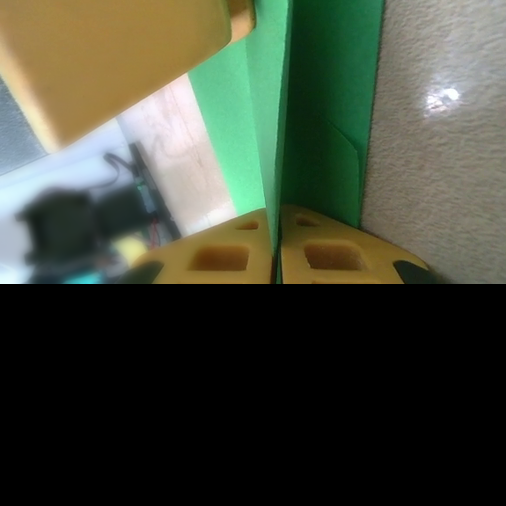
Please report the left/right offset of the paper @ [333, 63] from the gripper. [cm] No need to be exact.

1cm right.

